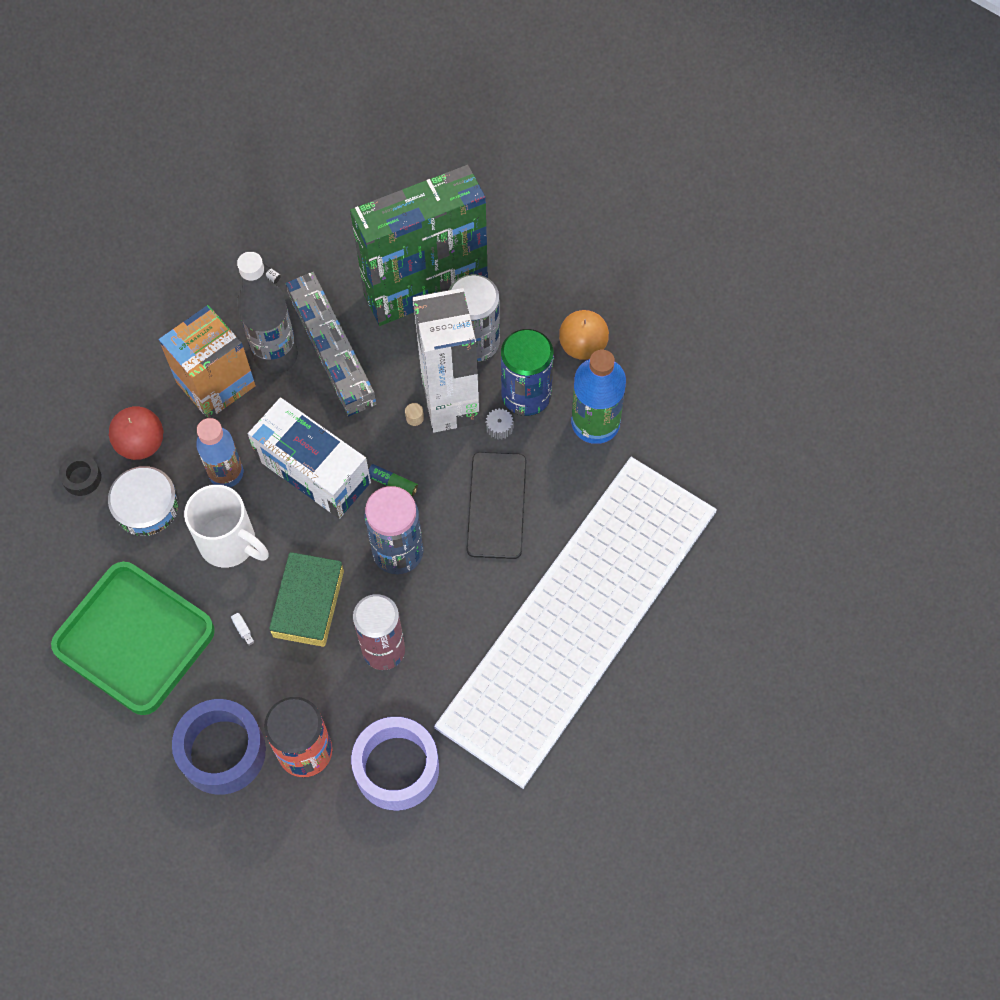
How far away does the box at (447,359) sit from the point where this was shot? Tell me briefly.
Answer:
Looking through the camera, the box at (447,359) is about 1.96 meters away.
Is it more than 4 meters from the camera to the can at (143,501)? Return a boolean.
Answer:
False
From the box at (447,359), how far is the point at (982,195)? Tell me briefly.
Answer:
The estimated distance from the point at (982,195) to the box at (447,359) is 0.84 meters.
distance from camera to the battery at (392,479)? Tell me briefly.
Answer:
Along the camera's viewing axis, the battery at (392,479) is 2.09 meters out.
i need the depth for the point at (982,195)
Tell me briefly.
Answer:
Along the camera's viewing axis, the point at (982,195) is 2.27 meters out.
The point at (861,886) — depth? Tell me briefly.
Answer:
Relative to the camera, the point at (861,886) sits at a depth of 1.90 meters.
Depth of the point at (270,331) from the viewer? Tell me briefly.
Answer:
The point at (270,331) is at a depth of 2.07 meters.
